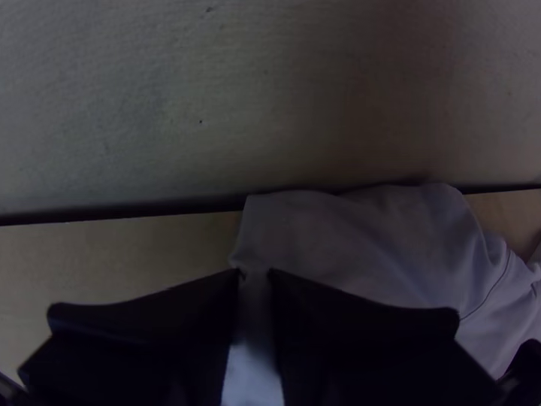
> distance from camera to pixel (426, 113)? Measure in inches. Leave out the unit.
5.0
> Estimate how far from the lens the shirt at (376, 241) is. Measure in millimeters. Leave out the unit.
154
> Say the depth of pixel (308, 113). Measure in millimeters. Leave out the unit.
120
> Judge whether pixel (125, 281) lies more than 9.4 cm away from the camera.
Yes.
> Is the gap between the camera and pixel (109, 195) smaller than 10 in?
Yes.
